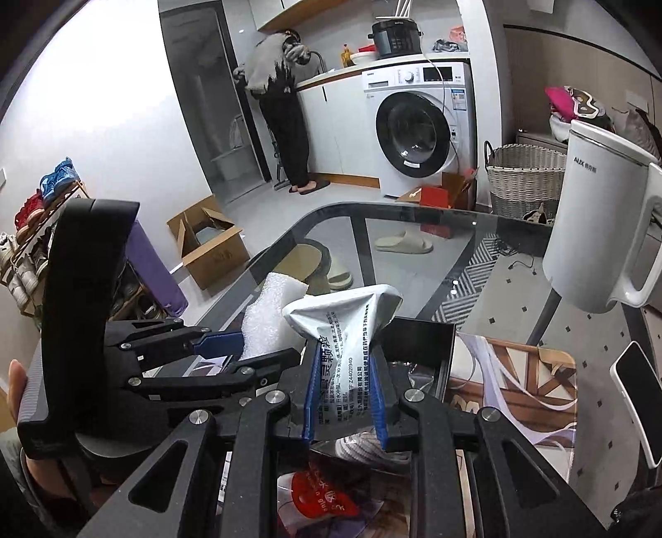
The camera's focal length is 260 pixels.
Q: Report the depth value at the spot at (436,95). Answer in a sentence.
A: It's about 89.1 cm away.
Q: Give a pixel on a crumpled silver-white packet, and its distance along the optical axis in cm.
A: (344,331), 12.5 cm
